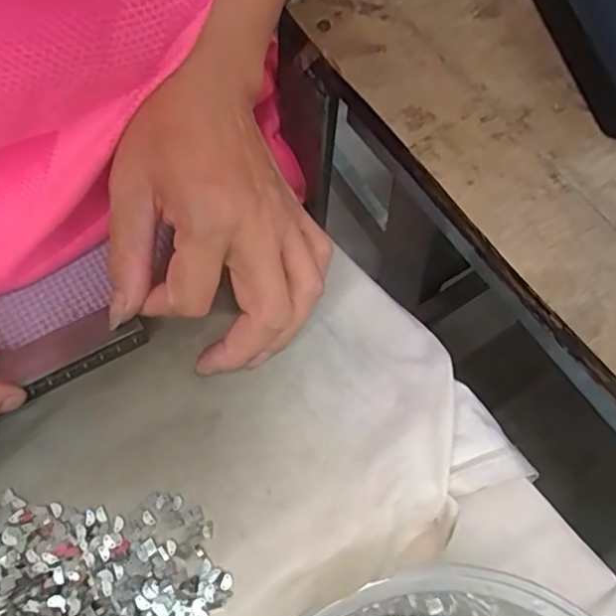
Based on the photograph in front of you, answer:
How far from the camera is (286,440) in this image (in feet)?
0.828

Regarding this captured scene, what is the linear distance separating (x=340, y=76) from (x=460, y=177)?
87 millimetres

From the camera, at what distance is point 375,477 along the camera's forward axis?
0.796 feet

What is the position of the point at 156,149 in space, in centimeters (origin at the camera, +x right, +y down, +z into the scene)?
(-5.9, -6.1, 23.2)

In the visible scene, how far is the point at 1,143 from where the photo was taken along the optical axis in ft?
0.779

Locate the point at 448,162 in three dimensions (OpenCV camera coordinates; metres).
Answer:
(0.069, -0.071, 0.288)

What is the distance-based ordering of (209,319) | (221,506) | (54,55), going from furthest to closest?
(209,319) → (221,506) → (54,55)

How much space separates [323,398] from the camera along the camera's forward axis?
10.30 inches

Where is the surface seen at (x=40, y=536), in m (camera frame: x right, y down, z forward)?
(-0.109, 0.093, 0.231)

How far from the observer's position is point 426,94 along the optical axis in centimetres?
30.6

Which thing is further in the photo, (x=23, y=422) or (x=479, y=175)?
(x=479, y=175)

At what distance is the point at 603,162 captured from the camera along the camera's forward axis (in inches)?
11.52

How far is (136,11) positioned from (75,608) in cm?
22.3

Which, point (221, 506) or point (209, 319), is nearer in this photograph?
point (221, 506)

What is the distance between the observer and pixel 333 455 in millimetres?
248

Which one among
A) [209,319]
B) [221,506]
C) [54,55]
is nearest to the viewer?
[54,55]

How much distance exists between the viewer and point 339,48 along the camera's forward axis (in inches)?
12.56

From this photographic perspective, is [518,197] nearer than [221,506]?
No

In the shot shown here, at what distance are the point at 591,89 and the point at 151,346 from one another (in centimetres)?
25.8

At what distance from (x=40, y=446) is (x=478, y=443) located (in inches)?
7.67

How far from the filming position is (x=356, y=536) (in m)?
0.235

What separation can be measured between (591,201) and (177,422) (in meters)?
0.222

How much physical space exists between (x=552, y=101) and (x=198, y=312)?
0.711ft
